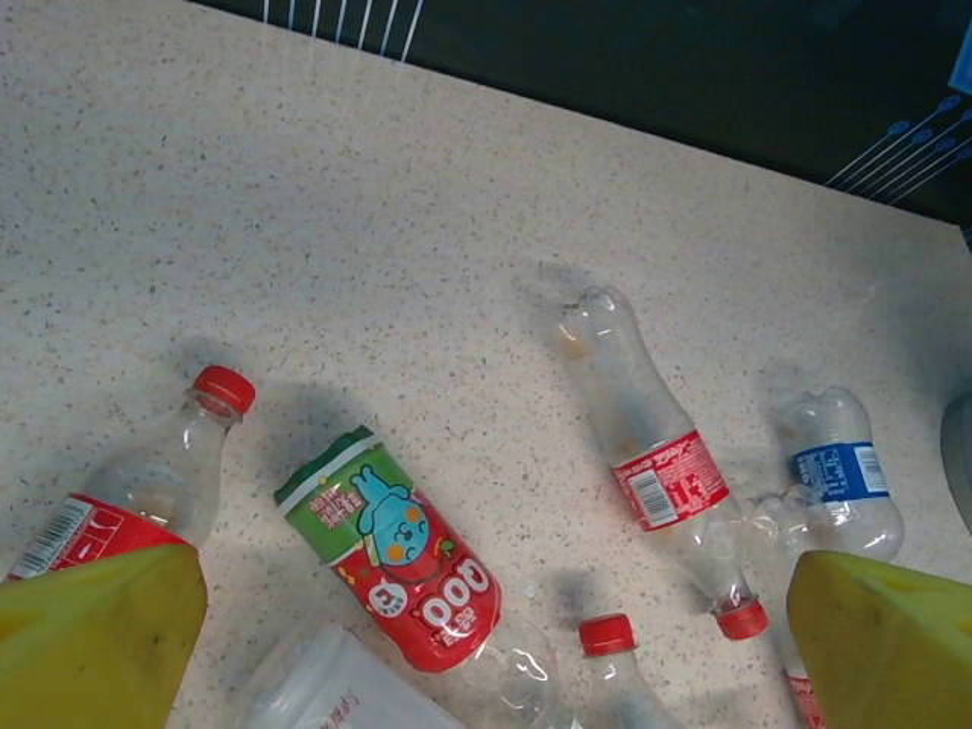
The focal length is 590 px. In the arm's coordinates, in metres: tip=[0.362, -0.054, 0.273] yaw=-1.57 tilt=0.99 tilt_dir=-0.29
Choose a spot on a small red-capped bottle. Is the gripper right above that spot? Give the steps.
Small red-capped bottle: pixel (154, 494)
Going straight down, the gripper lands at: (315, 624)
Error right in the image ~ -0.077 m
Error up in the image ~ 0.052 m
Image right, in the arm's axes = (cos(yaw), sin(yaw)) = (cos(-1.57), sin(-1.57)) = (0.001, -1.000)
Image up, in the arm's axes = (-sin(yaw), cos(yaw)) = (1.000, 0.001)
Move = error right * image right + error up * image up = -0.077 * (0.001, -1.000) + 0.052 * (1.000, 0.001) = (0.052, 0.077) m
Target = tip + move = (0.362, -0.054) + (0.052, 0.077) = (0.414, 0.023) m
Distance to move = sqrt(0.052**2 + 0.077**2) = 0.093 m
Lined up (within 0.02 m)? 0.093 >= 0.02, so no
